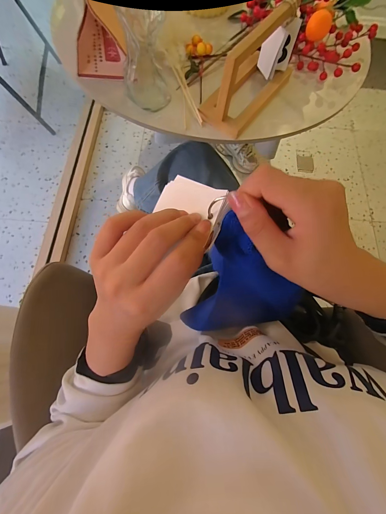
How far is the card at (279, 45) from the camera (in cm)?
43.4
